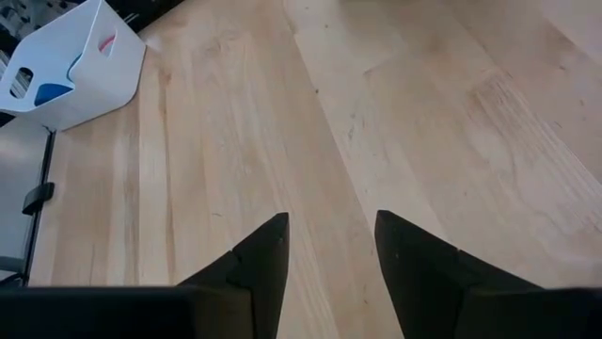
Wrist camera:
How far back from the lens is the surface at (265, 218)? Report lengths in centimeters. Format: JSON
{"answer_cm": 27.0}
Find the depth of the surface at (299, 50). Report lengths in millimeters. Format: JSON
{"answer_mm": 333}
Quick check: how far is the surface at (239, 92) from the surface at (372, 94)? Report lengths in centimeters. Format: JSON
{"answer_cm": 15.4}
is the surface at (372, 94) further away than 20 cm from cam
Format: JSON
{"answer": true}
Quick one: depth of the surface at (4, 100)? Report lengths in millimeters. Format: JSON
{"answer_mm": 440}
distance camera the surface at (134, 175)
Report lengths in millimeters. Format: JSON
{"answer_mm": 368}
